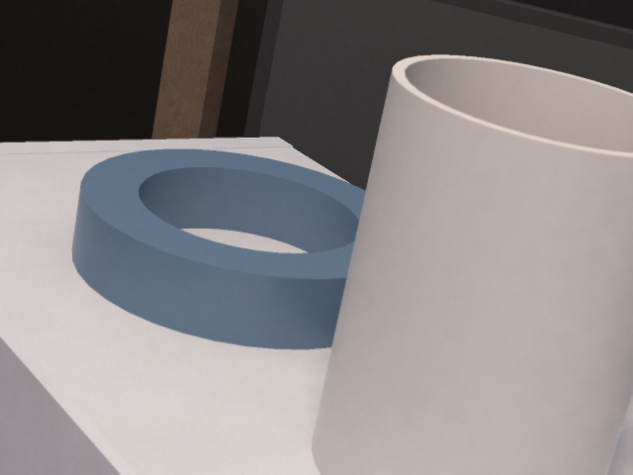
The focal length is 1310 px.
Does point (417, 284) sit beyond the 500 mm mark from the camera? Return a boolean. false
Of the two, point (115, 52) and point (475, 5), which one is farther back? point (115, 52)
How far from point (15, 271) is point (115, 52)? 2966 mm
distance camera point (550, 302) 292 mm
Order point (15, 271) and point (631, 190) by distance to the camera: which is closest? point (631, 190)
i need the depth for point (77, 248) 426 mm
